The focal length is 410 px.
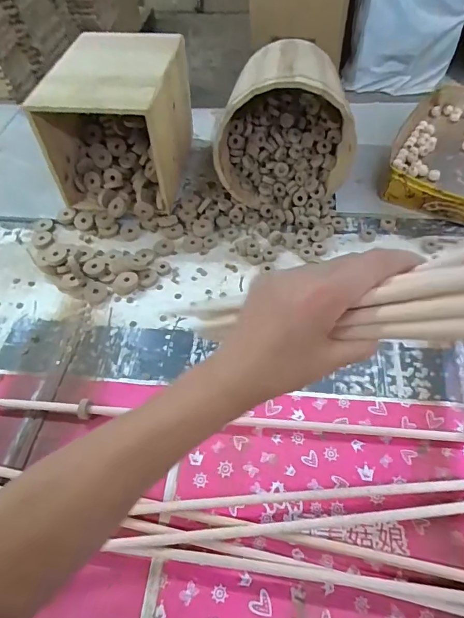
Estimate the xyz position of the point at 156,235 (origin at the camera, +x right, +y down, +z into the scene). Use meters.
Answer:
(-0.134, -0.129, 0.719)

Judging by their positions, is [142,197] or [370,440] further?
[142,197]

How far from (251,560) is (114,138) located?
2.316 ft

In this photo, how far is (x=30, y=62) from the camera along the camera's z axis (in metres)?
1.168

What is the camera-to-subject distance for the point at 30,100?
0.612 m

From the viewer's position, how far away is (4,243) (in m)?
0.724

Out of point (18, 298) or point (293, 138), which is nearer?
point (18, 298)

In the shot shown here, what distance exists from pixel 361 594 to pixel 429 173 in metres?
0.673

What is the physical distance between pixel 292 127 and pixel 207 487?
0.599 metres

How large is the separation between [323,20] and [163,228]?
1.668 m

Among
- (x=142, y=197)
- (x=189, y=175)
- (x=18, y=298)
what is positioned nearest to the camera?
(x=18, y=298)

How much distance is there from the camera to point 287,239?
689 mm

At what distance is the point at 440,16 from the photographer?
1.814 metres

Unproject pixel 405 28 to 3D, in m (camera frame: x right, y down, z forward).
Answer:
(0.793, -1.286, 1.862)

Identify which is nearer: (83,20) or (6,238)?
(6,238)

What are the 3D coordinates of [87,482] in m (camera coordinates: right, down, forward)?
(-0.087, 0.104, 0.245)

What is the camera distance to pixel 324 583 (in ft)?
1.336

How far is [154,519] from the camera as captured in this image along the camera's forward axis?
1.472 feet

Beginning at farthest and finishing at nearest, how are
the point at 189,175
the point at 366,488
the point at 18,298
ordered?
the point at 189,175, the point at 18,298, the point at 366,488

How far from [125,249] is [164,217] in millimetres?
94

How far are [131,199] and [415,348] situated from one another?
52.3cm

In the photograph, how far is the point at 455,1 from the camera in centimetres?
176.7

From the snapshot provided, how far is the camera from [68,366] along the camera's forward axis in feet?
1.866
